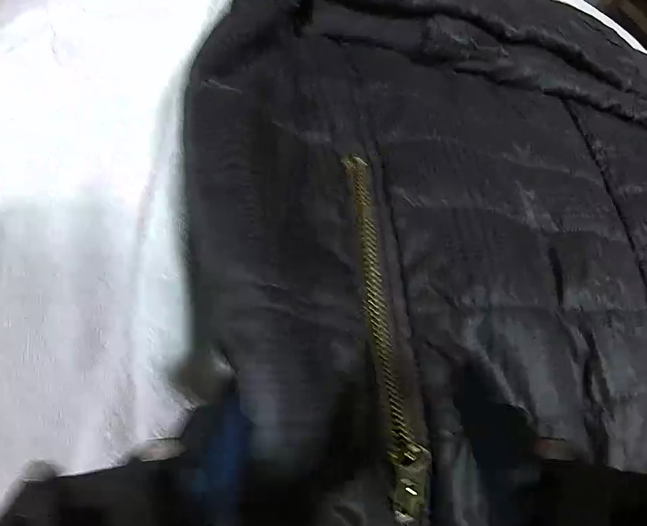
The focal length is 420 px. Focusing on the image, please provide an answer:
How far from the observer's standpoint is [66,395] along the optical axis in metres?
0.135

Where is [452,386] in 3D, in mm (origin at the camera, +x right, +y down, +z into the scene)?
(46, 45, 142)

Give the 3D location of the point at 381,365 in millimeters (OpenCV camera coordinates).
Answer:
(20, 36, 143)

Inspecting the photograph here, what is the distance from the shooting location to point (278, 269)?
0.457 feet

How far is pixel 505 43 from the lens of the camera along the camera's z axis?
0.238m

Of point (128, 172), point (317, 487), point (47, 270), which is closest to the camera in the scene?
point (317, 487)

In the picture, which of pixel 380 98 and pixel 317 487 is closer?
pixel 317 487

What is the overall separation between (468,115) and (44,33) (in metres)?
0.294

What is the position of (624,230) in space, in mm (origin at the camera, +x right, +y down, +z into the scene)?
(175, -19, 199)

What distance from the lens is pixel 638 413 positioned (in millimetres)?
157

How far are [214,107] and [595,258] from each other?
0.640ft

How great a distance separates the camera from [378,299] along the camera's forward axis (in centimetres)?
15.1

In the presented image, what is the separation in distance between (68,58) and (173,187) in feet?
0.453

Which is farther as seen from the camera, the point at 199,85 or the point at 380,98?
the point at 380,98

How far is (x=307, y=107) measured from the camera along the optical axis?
180 mm

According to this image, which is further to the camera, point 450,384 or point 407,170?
point 407,170

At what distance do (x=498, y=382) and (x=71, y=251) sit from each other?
180mm

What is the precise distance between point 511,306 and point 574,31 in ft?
0.878

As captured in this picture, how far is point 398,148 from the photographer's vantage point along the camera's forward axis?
0.184 metres

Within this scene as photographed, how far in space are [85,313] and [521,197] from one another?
0.202 m

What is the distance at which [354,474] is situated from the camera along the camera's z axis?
0.129 meters

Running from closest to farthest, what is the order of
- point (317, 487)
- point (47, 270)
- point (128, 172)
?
point (317, 487)
point (47, 270)
point (128, 172)

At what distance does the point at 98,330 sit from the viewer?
146 millimetres
